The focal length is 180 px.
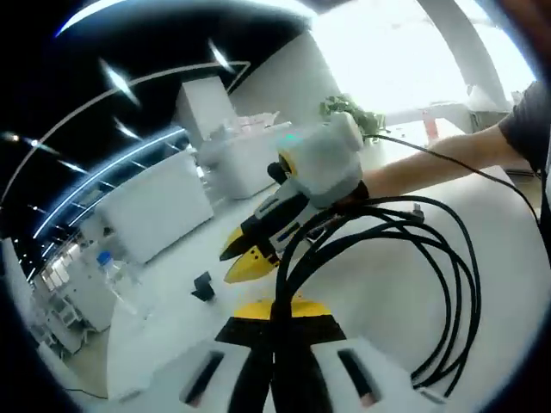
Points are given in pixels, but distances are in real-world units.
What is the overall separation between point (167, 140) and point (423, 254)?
494.0 centimetres

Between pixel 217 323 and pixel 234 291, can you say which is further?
pixel 234 291

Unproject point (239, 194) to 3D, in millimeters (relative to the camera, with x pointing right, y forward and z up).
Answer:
(-173, 728, 64)

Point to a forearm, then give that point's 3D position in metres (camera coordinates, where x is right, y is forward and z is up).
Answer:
(430, 163), at (0.207, 0.185, 0.064)

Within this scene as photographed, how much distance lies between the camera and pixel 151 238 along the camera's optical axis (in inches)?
19.56

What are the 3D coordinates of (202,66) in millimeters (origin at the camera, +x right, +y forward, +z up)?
(-1258, 2003, 2265)

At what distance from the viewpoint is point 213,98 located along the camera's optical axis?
2458mm

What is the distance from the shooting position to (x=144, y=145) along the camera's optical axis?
3.249m

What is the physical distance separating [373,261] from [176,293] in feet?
1.083

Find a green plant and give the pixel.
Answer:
[349,110]

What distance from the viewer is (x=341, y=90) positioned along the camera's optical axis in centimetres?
208.3

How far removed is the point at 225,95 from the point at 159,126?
6.436ft

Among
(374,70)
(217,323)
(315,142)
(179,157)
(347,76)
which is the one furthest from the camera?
(347,76)

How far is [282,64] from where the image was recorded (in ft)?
7.913

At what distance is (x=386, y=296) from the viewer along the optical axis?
0.453 ft

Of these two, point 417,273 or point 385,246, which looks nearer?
point 417,273

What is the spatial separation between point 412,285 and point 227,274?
7.53 inches

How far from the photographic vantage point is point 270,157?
29.48 inches

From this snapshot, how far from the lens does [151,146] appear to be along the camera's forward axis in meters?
3.460

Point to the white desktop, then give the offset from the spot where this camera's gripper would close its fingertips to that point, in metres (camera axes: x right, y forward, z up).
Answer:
(172, 327), offset (-0.161, 0.067, -0.125)

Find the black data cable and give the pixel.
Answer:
[446,285]
